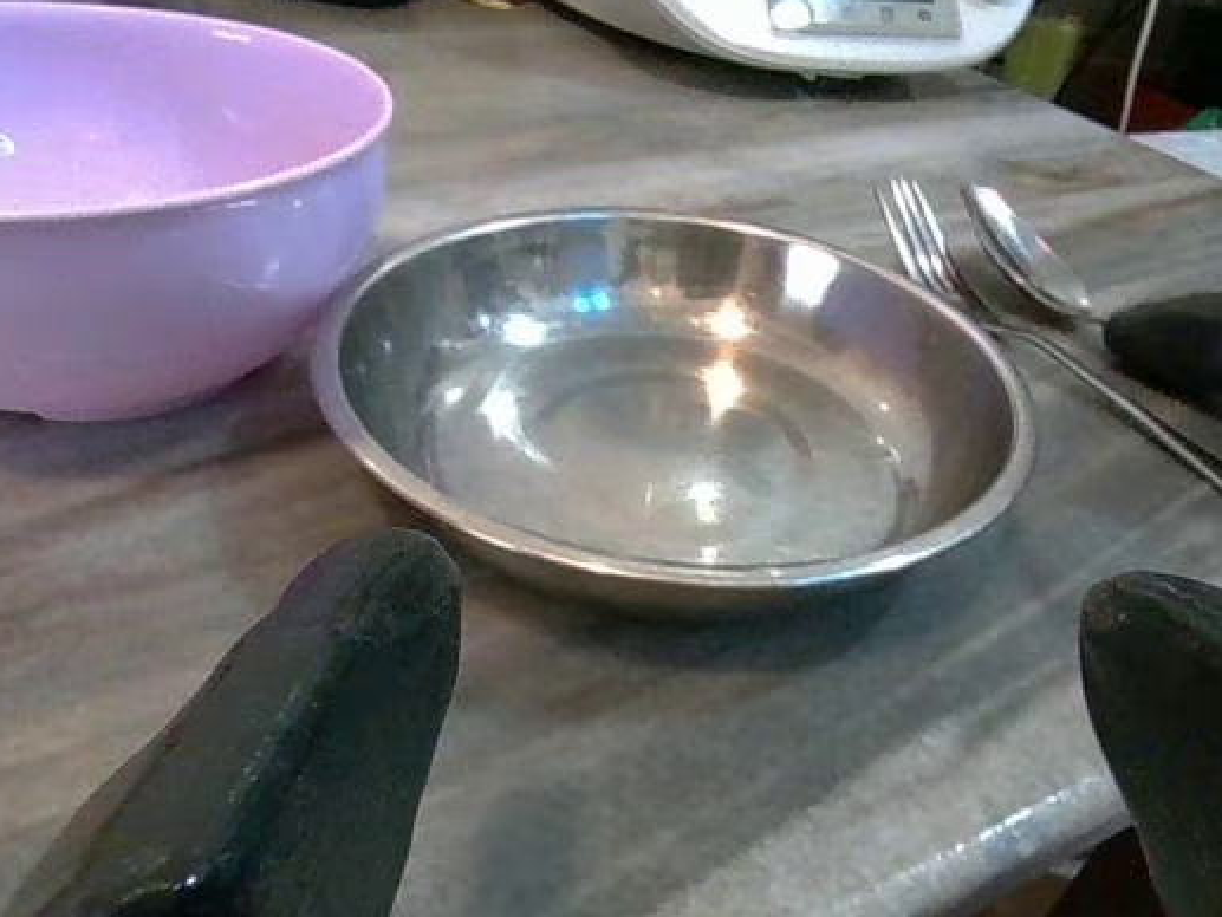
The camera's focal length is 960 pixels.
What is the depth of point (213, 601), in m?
0.182
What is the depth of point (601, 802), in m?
0.160
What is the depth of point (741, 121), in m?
0.453
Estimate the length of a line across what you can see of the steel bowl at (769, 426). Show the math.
Real size ≈ 15.1 cm
Edges: (314, 365), (1028, 461)
Size in the image = sqrt((1028 - 314)^2 + (461 - 365)^2) = 720 px
